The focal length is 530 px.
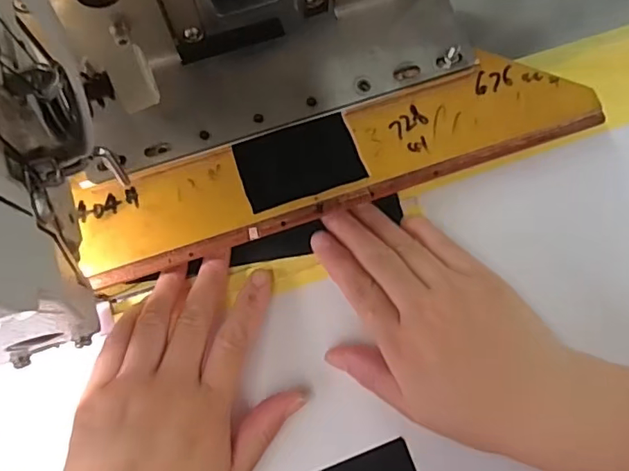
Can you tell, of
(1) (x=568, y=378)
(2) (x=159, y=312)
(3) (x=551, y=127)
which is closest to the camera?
(1) (x=568, y=378)

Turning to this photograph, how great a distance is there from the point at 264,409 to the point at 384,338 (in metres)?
0.071

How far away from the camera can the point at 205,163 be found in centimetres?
28.8

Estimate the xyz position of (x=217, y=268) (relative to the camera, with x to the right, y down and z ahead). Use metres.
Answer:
(-0.053, 0.018, 0.293)

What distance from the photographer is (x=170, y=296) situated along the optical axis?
0.279m

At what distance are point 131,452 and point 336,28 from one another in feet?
0.791

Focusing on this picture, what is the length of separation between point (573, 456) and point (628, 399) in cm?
3.8

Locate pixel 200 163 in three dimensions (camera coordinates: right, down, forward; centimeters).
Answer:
(-6.2, -3.9, 28.8)

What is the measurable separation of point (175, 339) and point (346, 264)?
0.095 meters

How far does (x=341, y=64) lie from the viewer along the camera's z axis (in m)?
0.294

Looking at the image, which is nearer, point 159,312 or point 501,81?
point 159,312

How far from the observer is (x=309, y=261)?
303mm

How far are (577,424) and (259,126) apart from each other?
0.695 feet

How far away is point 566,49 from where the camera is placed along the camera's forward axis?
1.131 feet

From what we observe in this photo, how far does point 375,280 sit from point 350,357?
0.140 ft

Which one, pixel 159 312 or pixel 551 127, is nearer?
pixel 159 312

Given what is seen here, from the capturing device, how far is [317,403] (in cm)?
28.5

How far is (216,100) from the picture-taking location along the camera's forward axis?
0.289m

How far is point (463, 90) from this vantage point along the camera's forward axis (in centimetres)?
30.1

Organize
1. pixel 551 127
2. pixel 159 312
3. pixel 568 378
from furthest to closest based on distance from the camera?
1. pixel 551 127
2. pixel 159 312
3. pixel 568 378

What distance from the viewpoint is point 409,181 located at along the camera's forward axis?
29.2 cm

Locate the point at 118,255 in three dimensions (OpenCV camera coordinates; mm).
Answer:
(-102, 10, 278)
